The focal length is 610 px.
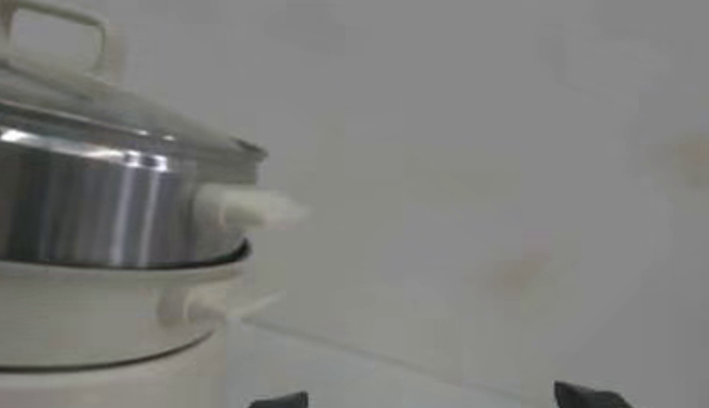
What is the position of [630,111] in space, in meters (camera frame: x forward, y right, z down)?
(0.654, 0.303, -0.101)

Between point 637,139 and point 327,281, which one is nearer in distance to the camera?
point 637,139

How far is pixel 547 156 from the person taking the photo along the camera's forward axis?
67.2cm

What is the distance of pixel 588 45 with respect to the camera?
25.95 inches

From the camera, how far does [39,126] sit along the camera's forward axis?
303mm

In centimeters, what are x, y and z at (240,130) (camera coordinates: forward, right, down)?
(73.7, -13.1, -8.5)

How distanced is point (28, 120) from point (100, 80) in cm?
10.9

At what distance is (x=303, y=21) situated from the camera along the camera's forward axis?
28.44 inches

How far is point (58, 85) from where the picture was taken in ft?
1.242

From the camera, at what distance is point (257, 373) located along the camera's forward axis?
1.982 feet

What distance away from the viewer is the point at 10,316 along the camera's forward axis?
1.012ft

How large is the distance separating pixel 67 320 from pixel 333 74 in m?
0.463

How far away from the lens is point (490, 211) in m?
0.685

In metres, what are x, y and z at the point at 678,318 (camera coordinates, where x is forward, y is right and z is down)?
(0.652, 0.368, 0.129)

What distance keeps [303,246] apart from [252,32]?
254mm

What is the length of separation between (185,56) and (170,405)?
1.561ft

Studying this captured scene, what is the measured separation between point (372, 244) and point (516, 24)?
0.958 ft

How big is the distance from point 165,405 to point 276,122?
414 mm

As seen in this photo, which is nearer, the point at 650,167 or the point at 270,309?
the point at 650,167

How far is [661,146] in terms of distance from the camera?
2.128 ft

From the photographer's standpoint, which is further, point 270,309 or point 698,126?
point 270,309
